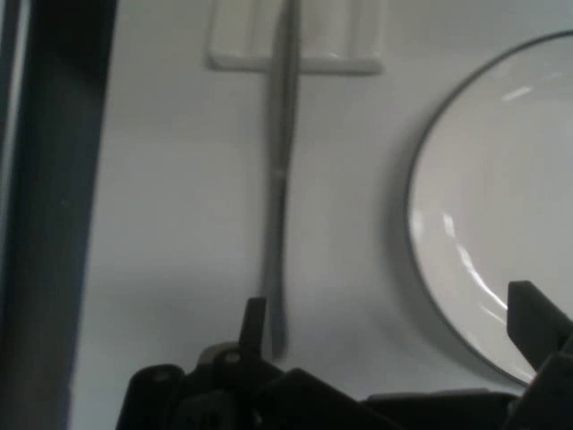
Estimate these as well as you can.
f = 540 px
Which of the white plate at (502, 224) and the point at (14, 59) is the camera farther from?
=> The point at (14, 59), I'd say.
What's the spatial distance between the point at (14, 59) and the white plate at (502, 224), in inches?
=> They're about 16 in apart.
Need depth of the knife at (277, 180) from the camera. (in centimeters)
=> Somewhere near 33 cm.
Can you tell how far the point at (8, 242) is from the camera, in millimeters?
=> Around 506 mm.
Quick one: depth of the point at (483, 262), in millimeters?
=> The camera is 300 mm from the point at (483, 262).
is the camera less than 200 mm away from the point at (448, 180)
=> Nope
